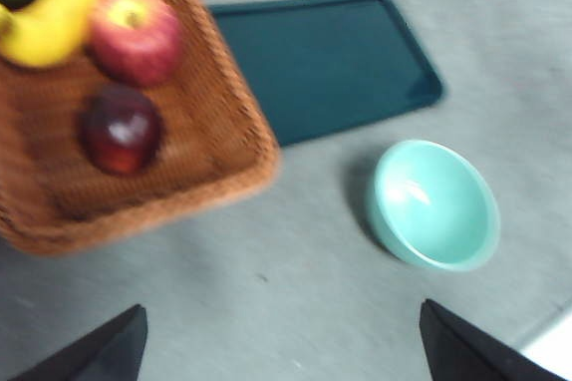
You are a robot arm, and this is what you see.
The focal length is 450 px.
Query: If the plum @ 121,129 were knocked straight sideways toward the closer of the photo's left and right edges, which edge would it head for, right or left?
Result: left
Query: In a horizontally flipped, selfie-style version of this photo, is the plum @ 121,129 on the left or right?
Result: right
